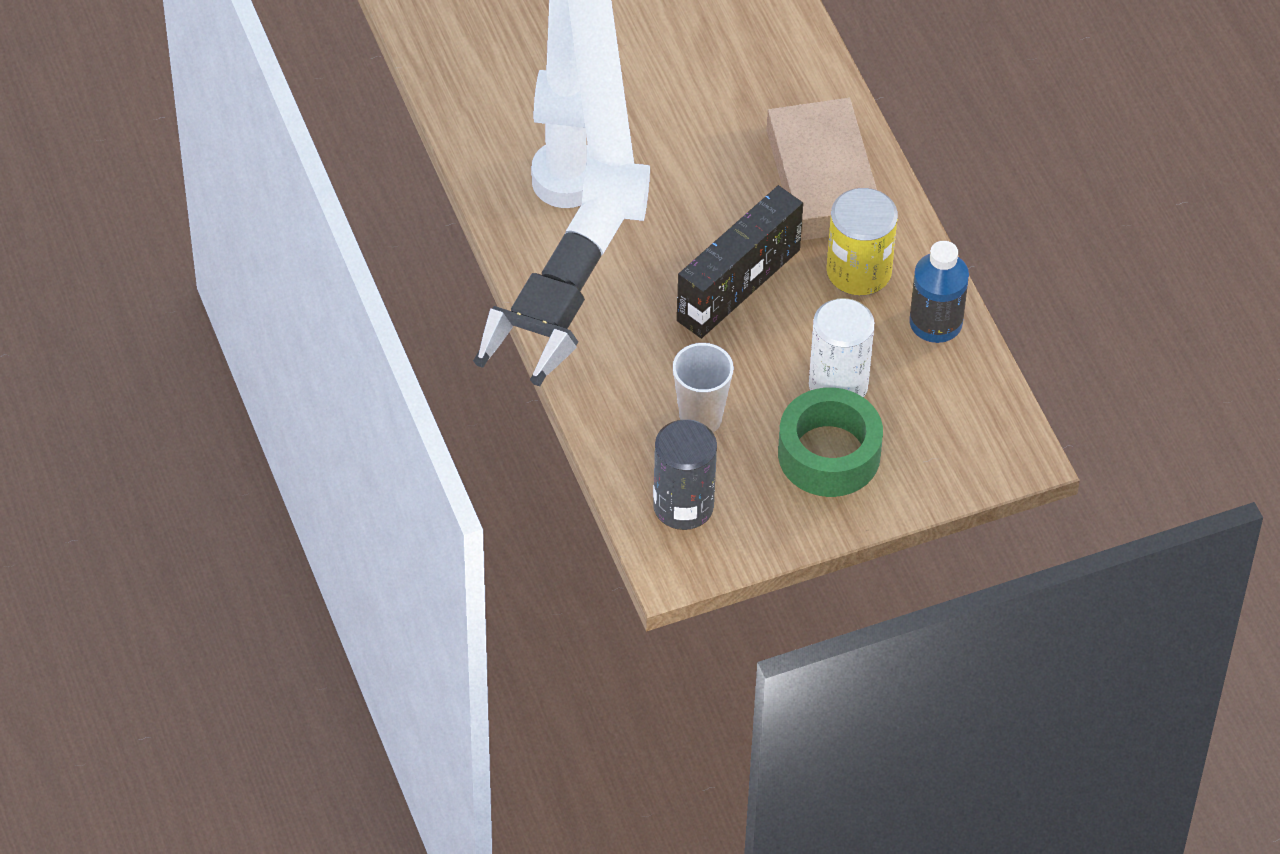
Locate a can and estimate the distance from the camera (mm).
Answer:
[841, 346], 4615 mm

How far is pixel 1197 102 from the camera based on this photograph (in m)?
5.844

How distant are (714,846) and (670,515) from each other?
0.701 metres

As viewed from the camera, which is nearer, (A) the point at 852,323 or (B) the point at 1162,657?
(B) the point at 1162,657

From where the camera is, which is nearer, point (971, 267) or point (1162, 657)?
point (1162, 657)

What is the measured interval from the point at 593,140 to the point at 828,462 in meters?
0.438

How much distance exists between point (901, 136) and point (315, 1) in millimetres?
840

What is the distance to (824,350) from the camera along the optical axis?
15.200 feet

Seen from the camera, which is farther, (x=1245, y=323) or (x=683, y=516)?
(x=1245, y=323)

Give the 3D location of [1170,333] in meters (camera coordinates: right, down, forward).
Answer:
(0.699, -0.123, 5.616)

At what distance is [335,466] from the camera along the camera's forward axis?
4.945 meters

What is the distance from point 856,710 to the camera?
164.99 inches

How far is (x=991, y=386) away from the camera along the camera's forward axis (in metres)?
4.733

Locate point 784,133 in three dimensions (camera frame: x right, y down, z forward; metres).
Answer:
(0.166, -0.336, 4.887)

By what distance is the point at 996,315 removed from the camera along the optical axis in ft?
18.468

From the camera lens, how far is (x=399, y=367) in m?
4.392

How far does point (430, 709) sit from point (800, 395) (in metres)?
0.559

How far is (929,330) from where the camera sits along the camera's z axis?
4.751m
